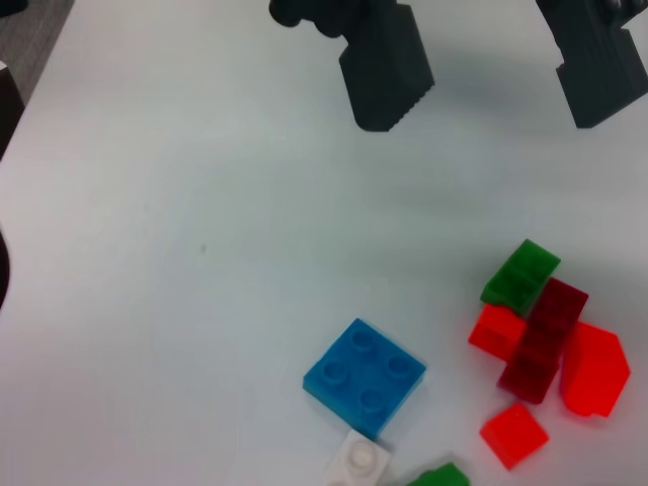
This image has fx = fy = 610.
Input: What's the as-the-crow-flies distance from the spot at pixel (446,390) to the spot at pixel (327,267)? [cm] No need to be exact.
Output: 7 cm
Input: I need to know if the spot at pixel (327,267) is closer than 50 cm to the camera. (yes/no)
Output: yes
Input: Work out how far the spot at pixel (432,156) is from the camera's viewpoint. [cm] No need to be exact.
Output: 29 cm
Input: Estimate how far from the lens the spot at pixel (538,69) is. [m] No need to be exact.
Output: 0.33 m
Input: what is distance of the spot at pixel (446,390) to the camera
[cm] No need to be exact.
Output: 22 cm
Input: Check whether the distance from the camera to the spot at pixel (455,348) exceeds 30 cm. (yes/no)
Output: no
